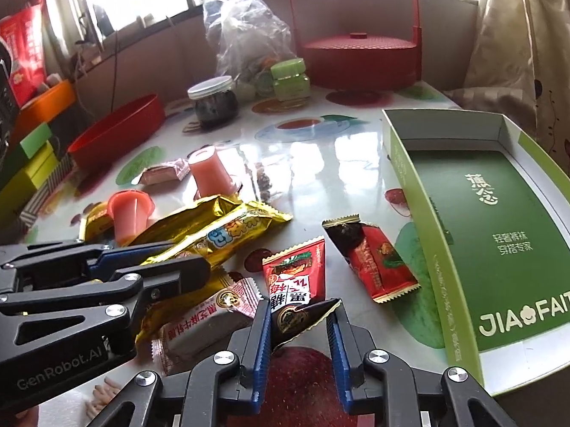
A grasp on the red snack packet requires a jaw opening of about 2.5 cm.
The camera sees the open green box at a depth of 14.9 cm.
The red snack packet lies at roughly 12.5 cm from the camera.
